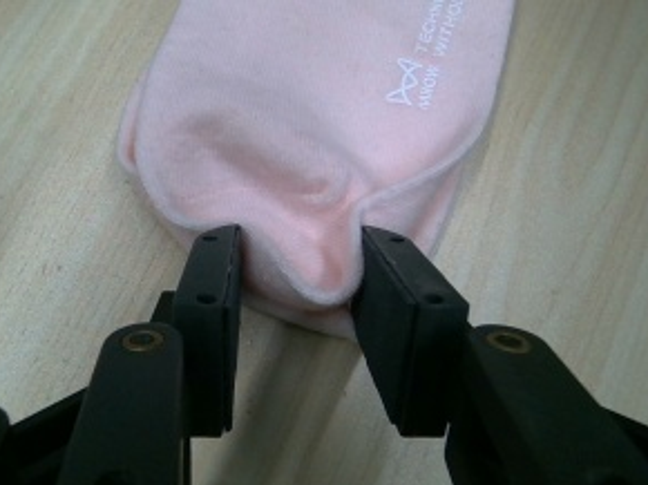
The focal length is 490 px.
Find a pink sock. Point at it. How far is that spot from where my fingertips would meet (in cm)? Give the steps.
Where the fingertips would meet: pixel (306, 300), depth: about 11.4 cm
Pink sock: pixel (309, 106), depth: about 10.6 cm
Forward = object depth - fingertip depth = 10.6 - 11.4 = -0.8 cm
Right of the fingertips: about 0.0 cm
Down from the fingertips: about -4.3 cm
Total distance = sqrt(forward^2 + right^2 + down^2) = sqrt((-0.8)^2 + 0.0^2 + (-4.3)^2) = 4.4 cm
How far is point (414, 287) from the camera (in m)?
0.076
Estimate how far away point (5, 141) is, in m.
0.116
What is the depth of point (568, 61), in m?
0.130
